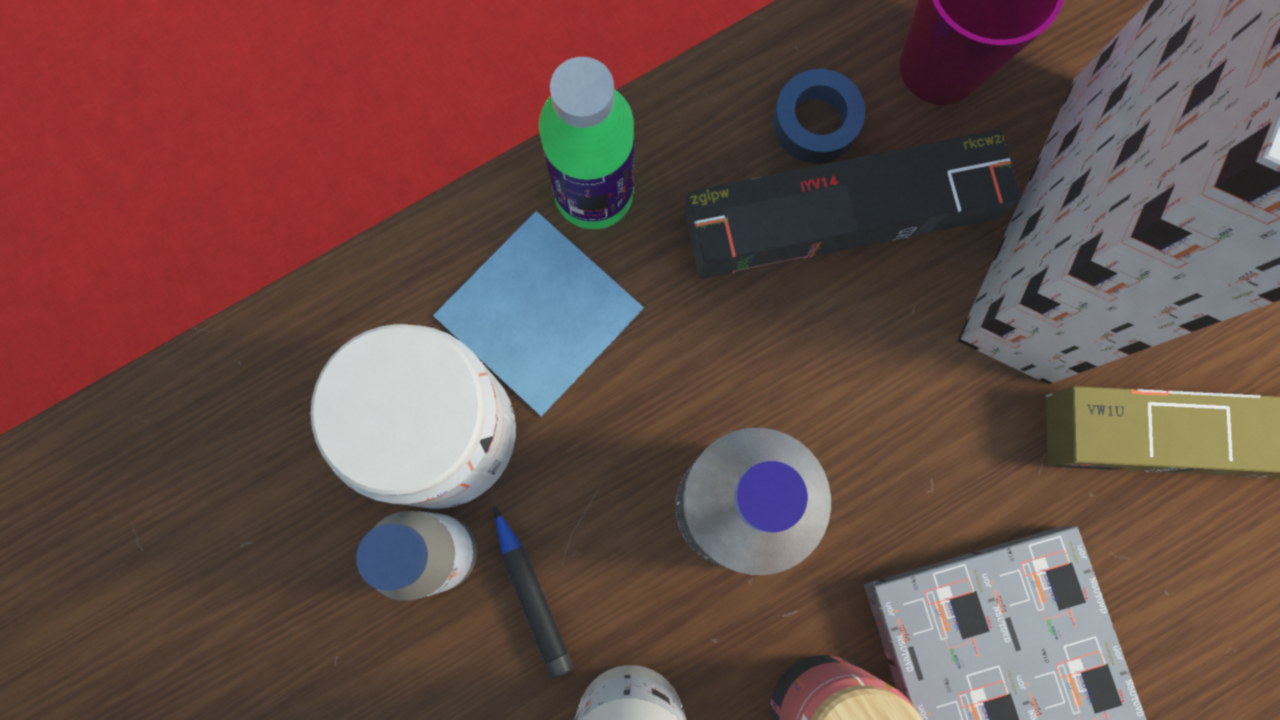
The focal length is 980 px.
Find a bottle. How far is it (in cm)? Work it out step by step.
Location: (588, 144)
Edge pixels: (542, 143), (633, 143)
Apparent size = 633 − 542 = 91 px
True size ≈ 4.6 cm
Distance = focal length × true size ÷ apparent size = 980 × 4.6 ÷ 91 = 49.5 cm
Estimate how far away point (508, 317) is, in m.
0.585
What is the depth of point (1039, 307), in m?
0.485
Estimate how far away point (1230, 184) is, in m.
0.322
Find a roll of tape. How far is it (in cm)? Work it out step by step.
Location: (828, 92)
Edge pixels: (796, 158), (839, 73)
Apparent size = √((839 − 796)² + (158 − 73)²) = 95 px
True size ≈ 5.8 cm
Distance = focal length × true size ÷ apparent size = 980 × 5.8 ÷ 95 = 59.8 cm
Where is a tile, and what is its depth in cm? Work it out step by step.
Location: (538, 313)
Edge pixels: (486, 262), (592, 362)
Apparent size = √((592 − 486)² + (362 − 262)²) = 146 px
True size ≈ 8.8 cm
Distance = focal length × true size ÷ apparent size = 980 × 8.8 ÷ 146 = 59.1 cm
